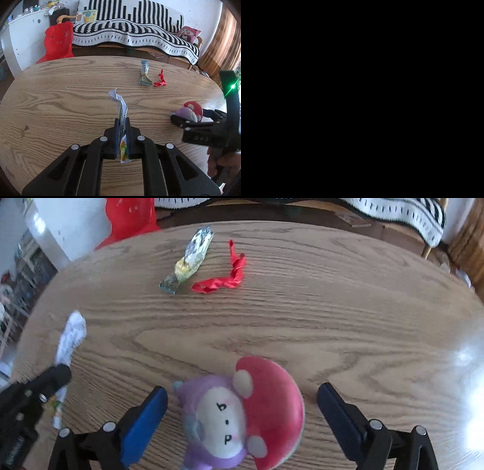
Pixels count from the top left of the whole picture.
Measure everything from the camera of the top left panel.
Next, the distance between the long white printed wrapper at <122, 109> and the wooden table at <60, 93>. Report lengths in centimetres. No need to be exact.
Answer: 17 centimetres
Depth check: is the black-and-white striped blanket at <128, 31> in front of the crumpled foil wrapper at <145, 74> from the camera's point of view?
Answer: nope
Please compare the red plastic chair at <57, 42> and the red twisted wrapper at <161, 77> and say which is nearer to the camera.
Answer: the red twisted wrapper
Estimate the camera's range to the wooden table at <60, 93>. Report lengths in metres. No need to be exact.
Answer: 0.19 metres
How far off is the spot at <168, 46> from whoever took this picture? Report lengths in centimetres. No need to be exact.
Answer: 71 centimetres
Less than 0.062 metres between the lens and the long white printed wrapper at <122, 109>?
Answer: nope
